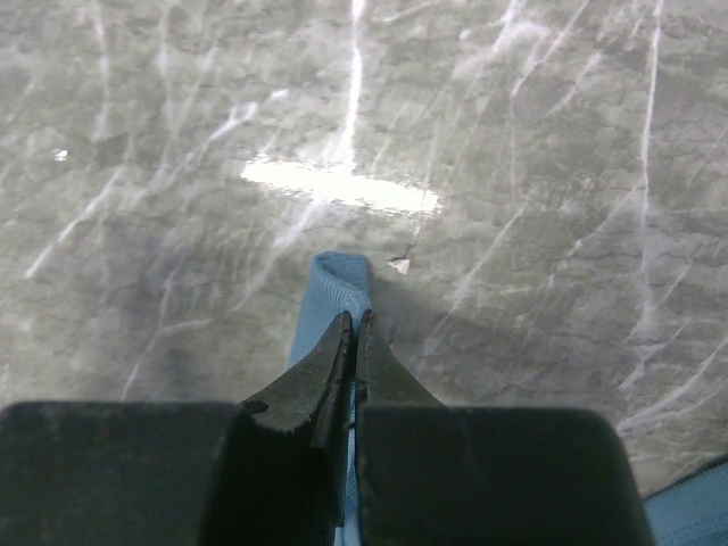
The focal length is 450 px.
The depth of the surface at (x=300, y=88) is 7 inches.
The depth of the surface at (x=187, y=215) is 8 inches.
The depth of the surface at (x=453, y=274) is 7 inches.
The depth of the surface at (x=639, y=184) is 6 inches.
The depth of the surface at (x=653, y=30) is 6 inches.
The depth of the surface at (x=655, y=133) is 6 inches.
